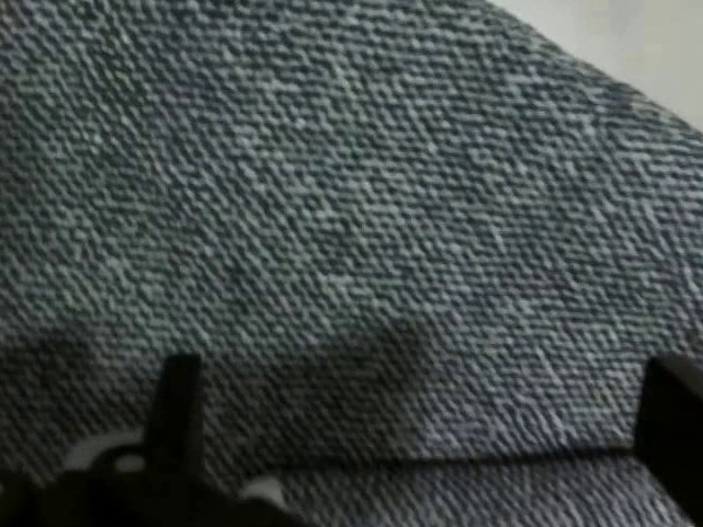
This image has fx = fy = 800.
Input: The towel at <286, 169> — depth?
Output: approximately 20.2 cm
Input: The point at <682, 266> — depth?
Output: approximately 23.4 cm
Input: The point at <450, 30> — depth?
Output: approximately 21.1 cm
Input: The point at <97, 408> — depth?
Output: approximately 19.6 cm
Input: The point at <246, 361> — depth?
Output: approximately 20.7 cm
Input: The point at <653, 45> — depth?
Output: approximately 23.6 cm
